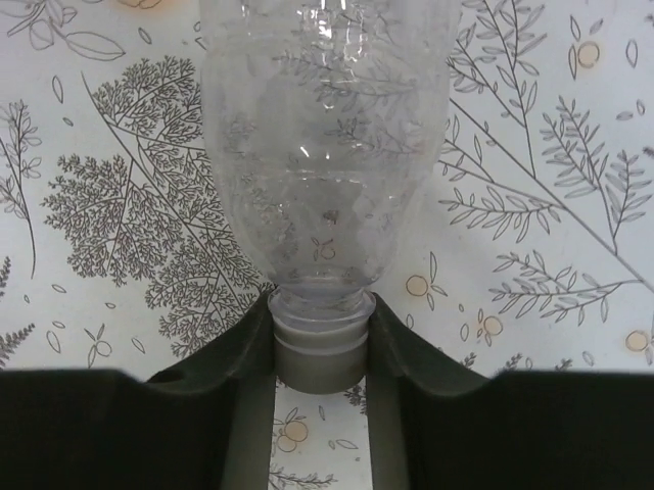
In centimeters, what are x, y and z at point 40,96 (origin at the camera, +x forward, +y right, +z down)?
(14.2, -10.2, -5.5)

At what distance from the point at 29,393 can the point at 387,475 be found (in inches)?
3.23

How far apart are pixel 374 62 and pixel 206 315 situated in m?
0.11

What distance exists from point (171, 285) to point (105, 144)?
0.06 m

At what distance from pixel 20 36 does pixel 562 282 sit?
0.697 ft

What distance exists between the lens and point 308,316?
120 mm

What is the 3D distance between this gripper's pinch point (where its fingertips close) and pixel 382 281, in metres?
0.02

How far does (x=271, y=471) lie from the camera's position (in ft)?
0.56

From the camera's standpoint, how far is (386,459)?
9.4 cm

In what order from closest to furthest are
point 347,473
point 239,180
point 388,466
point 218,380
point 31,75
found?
point 218,380 → point 388,466 → point 239,180 → point 31,75 → point 347,473

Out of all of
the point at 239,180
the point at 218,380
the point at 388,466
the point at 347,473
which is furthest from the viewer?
the point at 347,473

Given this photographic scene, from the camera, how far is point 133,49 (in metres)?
0.14

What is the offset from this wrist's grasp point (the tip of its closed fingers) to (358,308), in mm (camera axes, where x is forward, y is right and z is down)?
(-24, 11, -1)

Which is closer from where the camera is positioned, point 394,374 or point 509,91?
point 394,374

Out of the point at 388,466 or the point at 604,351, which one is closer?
the point at 388,466

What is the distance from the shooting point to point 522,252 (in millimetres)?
147

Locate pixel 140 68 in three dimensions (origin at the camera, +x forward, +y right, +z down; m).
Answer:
(0.138, -0.065, -0.063)

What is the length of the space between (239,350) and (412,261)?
0.265 ft

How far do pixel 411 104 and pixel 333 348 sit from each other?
80mm

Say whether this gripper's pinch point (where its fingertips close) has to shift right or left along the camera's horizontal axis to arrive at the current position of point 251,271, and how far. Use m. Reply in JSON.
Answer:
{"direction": "left", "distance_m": 0.027}

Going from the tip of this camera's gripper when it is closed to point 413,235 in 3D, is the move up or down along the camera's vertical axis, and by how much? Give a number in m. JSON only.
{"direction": "up", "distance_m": 0.024}

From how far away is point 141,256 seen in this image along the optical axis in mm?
153

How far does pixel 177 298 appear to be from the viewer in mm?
156

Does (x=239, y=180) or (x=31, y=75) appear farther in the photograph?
(x=31, y=75)

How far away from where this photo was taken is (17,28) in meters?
0.14

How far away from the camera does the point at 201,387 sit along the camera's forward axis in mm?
63

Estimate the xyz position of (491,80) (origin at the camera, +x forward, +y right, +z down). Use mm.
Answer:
(135, 55, -57)
